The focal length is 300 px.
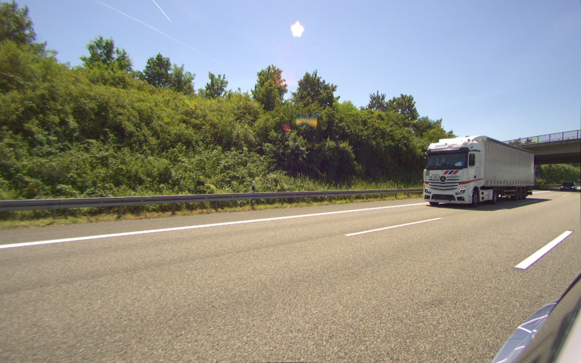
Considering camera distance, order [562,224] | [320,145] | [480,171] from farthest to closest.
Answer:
[320,145] → [480,171] → [562,224]

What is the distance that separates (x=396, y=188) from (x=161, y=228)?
1897cm

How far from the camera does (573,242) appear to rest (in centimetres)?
705

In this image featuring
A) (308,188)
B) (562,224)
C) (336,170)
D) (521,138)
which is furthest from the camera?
(521,138)

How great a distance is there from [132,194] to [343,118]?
815 inches

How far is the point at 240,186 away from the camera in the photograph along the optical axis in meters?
17.7

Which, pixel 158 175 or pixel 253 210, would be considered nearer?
pixel 253 210

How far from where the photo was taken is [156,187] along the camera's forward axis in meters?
14.9

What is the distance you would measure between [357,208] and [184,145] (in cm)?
1066

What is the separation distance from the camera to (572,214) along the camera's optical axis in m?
12.9

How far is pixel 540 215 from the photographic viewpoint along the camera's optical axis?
12.2m

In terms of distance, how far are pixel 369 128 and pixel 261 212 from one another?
20807 mm

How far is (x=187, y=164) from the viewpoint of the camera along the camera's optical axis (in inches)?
645

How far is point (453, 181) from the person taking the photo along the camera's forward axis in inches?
658

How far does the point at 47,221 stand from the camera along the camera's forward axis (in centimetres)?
973

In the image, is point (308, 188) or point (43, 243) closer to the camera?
point (43, 243)

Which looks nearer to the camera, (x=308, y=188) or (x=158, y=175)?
(x=158, y=175)

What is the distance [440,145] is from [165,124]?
54.2 ft

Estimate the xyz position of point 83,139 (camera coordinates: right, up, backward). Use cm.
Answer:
(-1069, 194, -1576)

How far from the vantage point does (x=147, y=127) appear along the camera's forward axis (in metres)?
18.9

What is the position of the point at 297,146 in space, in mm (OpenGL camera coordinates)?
(867, 2291, -22769)

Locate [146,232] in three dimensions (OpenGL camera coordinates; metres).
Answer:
(-3.75, -1.40, -8.04)

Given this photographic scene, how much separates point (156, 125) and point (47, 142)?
16.7ft
